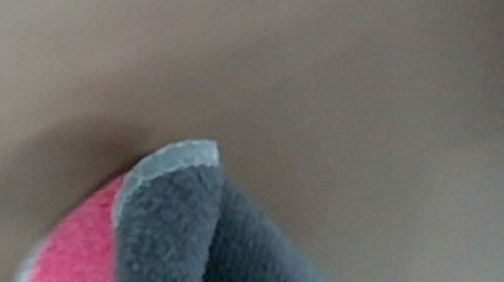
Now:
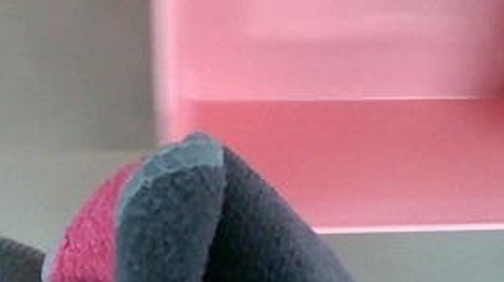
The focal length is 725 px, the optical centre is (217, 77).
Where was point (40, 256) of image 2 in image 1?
moved
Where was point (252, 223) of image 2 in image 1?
moved
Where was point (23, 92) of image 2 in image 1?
out of view
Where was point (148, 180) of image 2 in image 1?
moved
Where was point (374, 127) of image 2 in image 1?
out of view
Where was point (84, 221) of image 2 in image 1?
moved
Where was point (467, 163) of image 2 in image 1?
out of view
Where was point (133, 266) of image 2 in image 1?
moved
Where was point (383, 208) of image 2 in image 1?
out of view
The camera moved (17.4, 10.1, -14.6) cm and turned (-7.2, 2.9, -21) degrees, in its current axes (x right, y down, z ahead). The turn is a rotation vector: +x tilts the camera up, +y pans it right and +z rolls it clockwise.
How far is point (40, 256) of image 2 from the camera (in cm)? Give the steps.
Match in image 1: it moved, so can't triangulate
Depth by eye: about 18.4 cm
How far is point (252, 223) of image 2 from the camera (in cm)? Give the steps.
Match in image 1: it moved, so can't triangulate
Depth by eye: about 15.2 cm
